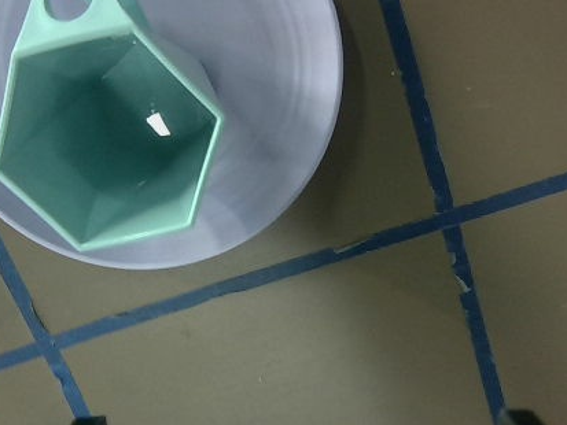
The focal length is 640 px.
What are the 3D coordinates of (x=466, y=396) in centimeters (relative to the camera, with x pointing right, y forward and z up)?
(10.9, 38.9, -11.0)

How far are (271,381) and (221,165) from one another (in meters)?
0.137

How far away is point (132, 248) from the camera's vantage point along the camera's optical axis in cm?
33.0

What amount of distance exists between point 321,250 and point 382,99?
8.9cm

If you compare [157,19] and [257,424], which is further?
[257,424]

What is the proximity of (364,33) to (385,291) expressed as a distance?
5.62 inches

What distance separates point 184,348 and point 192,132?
0.428ft

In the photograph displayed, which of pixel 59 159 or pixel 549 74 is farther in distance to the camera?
pixel 549 74

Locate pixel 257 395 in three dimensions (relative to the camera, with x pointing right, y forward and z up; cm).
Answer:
(-1.6, 38.4, -11.0)

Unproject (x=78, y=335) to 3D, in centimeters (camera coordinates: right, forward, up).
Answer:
(-12.0, 36.8, -7.2)

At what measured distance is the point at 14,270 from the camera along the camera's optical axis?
0.354 m

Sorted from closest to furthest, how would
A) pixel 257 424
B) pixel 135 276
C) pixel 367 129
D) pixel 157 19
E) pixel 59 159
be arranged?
pixel 59 159 → pixel 157 19 → pixel 367 129 → pixel 135 276 → pixel 257 424

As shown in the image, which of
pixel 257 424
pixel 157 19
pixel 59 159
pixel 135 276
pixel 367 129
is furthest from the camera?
pixel 257 424

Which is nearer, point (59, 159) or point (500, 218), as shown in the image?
point (59, 159)

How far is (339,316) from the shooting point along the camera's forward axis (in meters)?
0.369

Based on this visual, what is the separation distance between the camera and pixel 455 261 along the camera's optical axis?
361mm

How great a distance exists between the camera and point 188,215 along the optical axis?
23.6 cm

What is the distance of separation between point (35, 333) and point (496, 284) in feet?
0.874

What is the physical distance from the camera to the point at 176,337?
0.371 m

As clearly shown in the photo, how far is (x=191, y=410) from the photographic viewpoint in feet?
1.267

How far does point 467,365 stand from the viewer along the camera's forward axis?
1.253 ft

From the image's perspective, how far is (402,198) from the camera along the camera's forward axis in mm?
348

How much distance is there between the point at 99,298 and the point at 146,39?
0.192 meters
